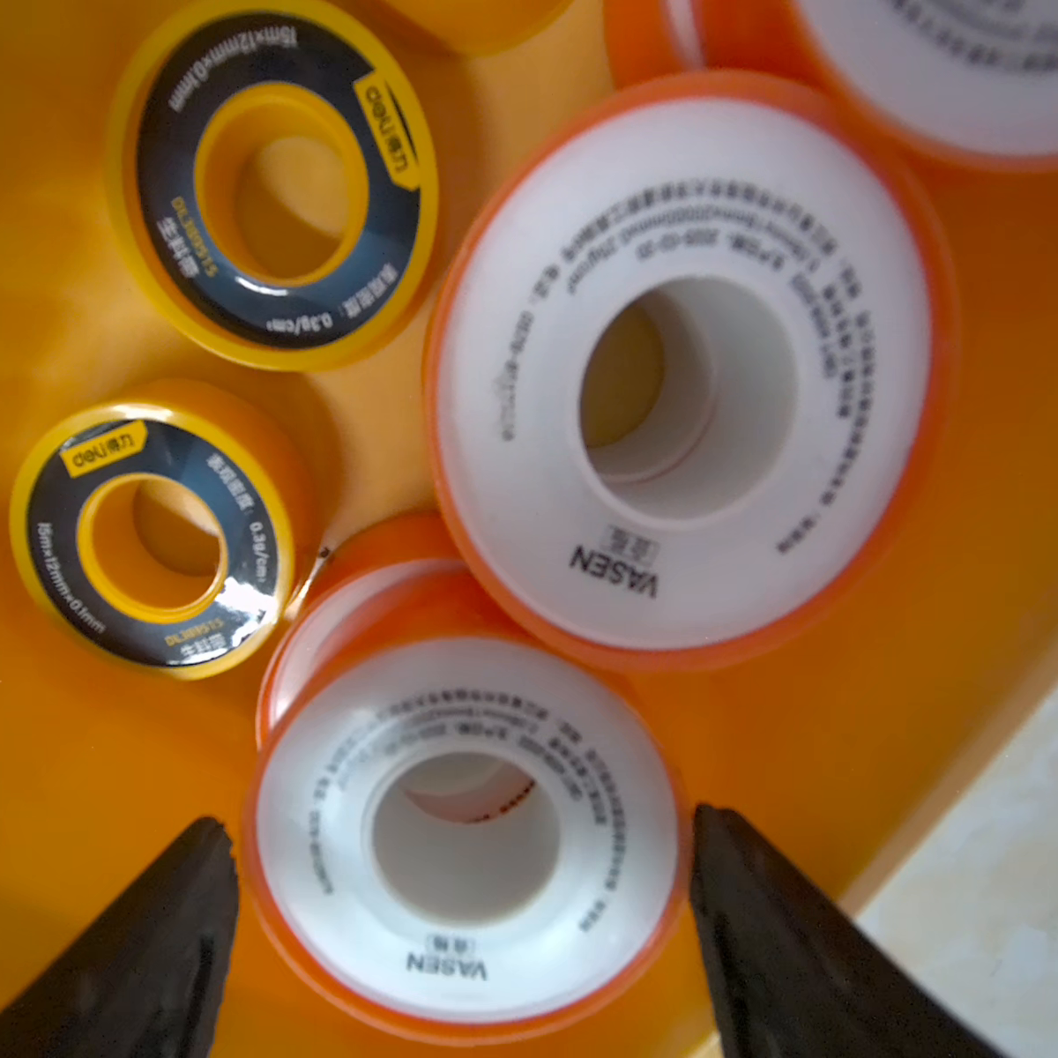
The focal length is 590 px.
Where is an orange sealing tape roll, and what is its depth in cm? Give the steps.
Position in the image: (468, 923)
Edges: (293, 706), (641, 972)
Apparent span = √((641 - 293)² + (972 - 706)²) = 438 px
Physical span ≈ 6.9 cm
Distance from the camera = focal length × physical span / apparent span = 590 × 6.9 / 438 = 9.3 cm
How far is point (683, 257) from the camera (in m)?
0.08
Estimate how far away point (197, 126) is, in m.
0.10
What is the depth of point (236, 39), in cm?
10.0
